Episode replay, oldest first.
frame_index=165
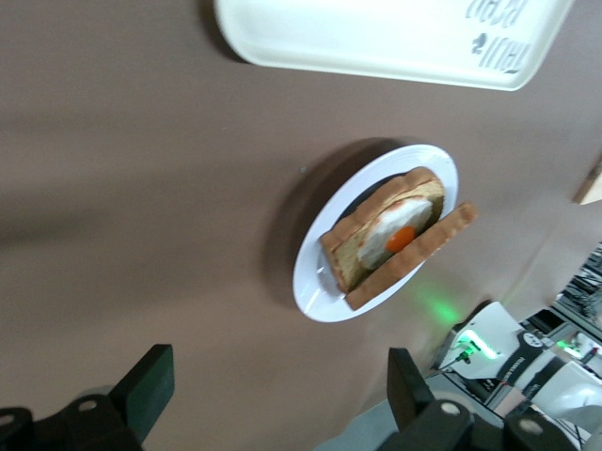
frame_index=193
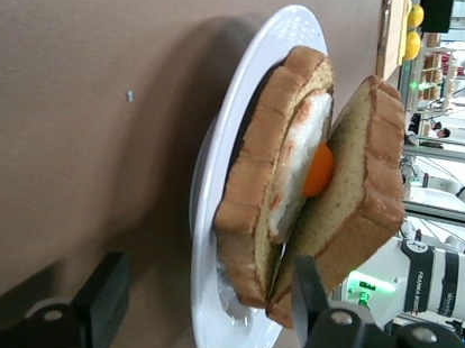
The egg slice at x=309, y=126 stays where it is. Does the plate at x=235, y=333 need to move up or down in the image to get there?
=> Up.
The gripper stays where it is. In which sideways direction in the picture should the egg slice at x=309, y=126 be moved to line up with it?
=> Left.
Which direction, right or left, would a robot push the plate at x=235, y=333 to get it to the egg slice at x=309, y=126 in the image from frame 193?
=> Right.
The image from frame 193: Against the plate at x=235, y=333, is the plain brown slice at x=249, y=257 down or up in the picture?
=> Up.
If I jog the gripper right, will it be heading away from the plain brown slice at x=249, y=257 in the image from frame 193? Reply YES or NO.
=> NO.
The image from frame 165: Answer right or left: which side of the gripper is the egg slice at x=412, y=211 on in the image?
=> Right.
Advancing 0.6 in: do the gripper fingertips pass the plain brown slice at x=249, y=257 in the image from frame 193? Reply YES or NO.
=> NO.
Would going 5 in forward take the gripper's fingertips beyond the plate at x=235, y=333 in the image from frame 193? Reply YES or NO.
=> YES.
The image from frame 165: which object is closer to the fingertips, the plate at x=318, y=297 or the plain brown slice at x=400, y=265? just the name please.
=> The plain brown slice.
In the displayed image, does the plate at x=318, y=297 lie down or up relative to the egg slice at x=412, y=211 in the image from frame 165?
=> Down.
